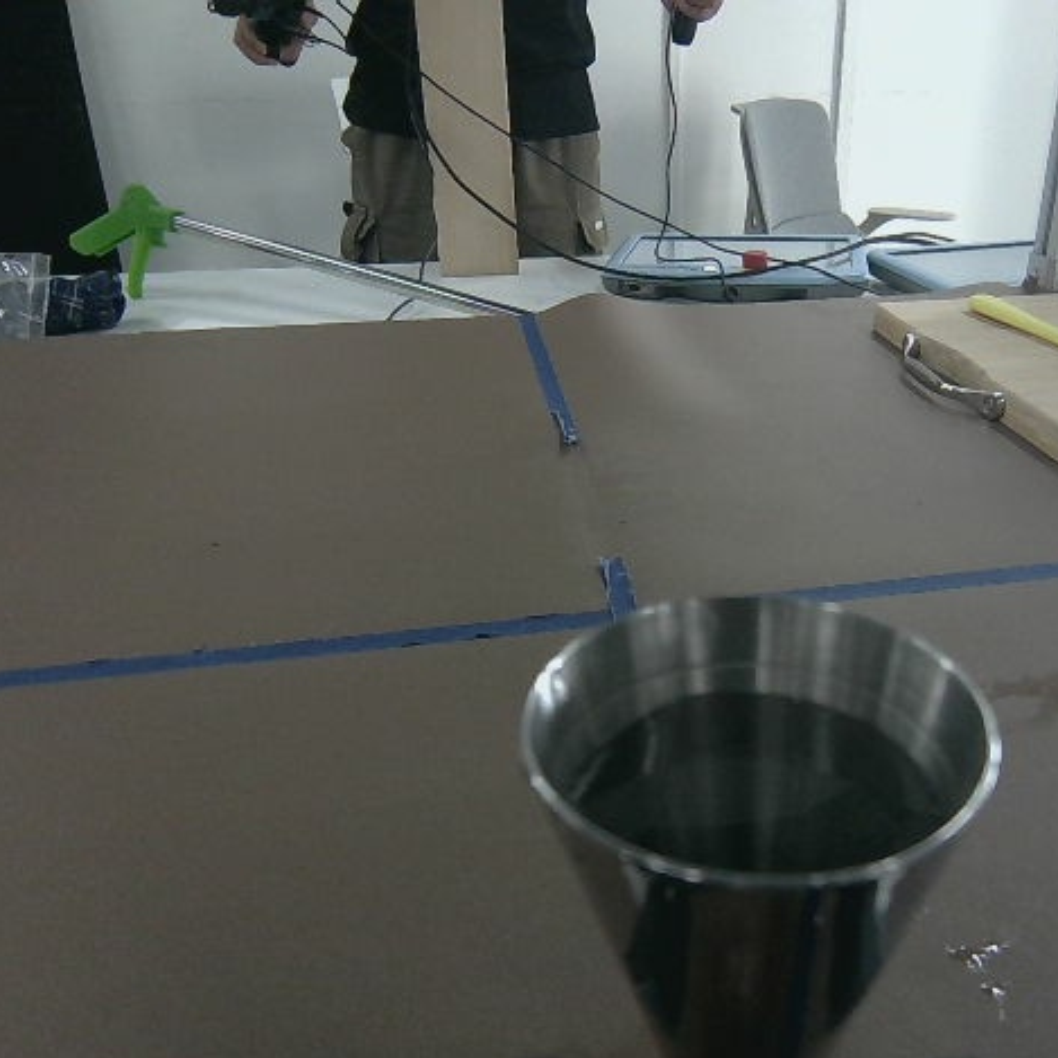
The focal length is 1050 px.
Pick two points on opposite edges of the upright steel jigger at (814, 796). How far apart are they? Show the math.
True size ≈ 5.1 cm
Opposite edges: (591, 908), (993, 708)
Size in pixels = √((993 - 591)² + (908 - 708)²) = 449 px
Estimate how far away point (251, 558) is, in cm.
39.1
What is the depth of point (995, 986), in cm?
22.0
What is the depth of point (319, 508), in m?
0.429
